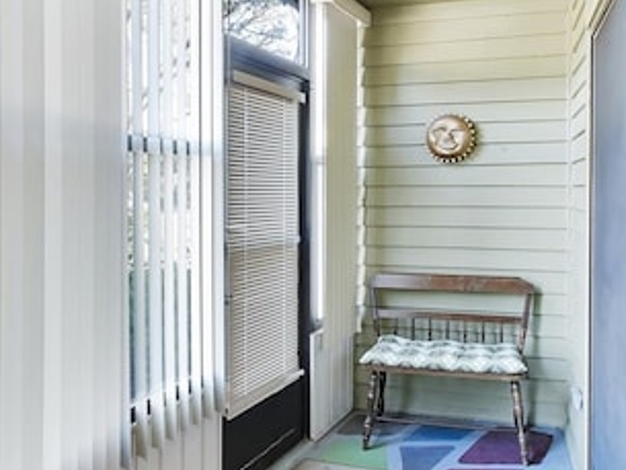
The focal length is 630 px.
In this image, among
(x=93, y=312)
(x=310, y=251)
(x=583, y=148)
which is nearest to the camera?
(x=93, y=312)

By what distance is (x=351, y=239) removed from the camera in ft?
12.9

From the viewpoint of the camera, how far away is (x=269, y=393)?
307cm

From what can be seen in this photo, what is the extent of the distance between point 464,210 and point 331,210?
86cm

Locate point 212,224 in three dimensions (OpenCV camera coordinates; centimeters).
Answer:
(-38, -4, 244)

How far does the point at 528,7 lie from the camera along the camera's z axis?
12.0 ft

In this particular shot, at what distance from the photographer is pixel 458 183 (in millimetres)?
3863

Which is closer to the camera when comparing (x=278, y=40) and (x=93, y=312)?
(x=93, y=312)

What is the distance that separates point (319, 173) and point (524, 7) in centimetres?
156

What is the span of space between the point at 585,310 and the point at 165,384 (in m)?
1.89

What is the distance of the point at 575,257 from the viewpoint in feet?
10.5

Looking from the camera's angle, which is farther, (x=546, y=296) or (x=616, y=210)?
(x=546, y=296)

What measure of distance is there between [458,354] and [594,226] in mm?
1155

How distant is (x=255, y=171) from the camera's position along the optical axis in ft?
9.90

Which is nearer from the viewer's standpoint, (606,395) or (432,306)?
(606,395)

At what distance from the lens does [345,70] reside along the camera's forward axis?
12.5 feet

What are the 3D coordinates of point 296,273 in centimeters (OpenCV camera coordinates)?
(-8, 21, 344)

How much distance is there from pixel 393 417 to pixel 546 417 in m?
0.92

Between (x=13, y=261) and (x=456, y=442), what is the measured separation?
2734 mm

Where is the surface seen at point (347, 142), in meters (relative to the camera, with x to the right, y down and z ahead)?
(0.22, -0.57, 3.87)

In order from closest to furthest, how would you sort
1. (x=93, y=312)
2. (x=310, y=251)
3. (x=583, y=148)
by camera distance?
(x=93, y=312) < (x=583, y=148) < (x=310, y=251)

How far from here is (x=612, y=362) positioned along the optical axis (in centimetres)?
216

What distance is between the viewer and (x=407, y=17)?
3.95 metres
